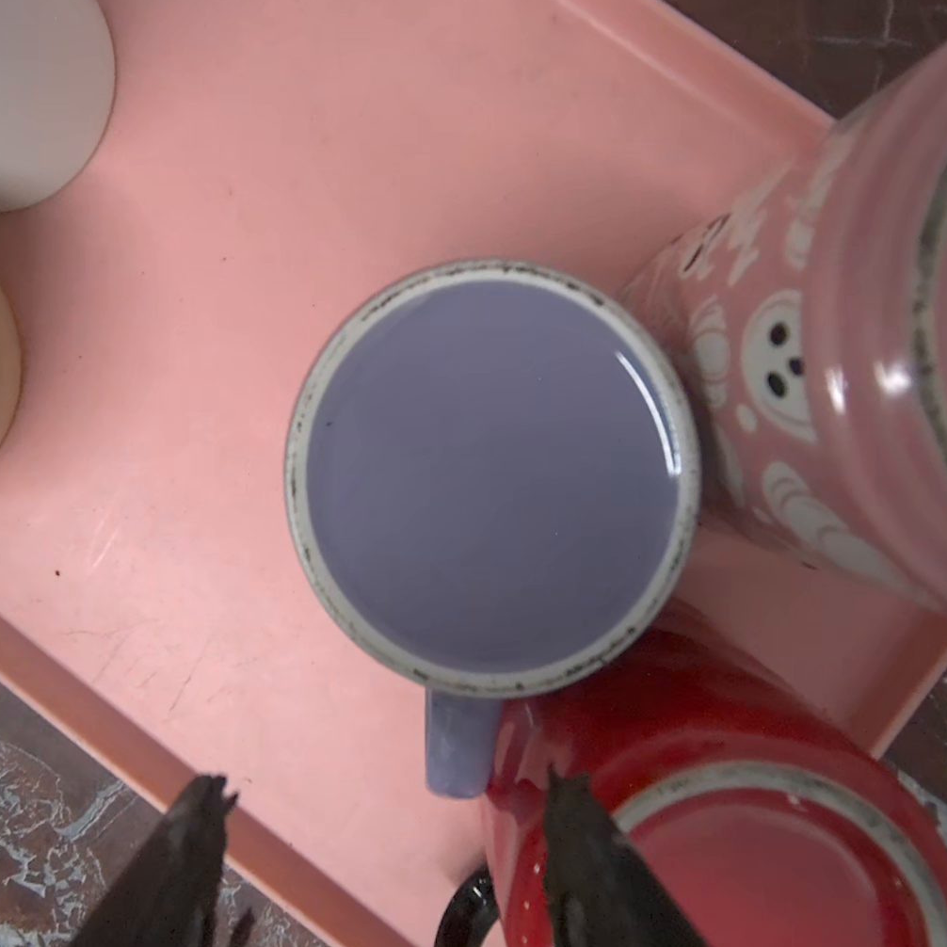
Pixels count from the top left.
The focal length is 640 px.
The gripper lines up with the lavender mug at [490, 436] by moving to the right.
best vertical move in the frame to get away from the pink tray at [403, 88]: down
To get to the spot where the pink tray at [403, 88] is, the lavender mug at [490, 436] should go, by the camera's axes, 13 mm left, 102 mm up and 84 mm forward.
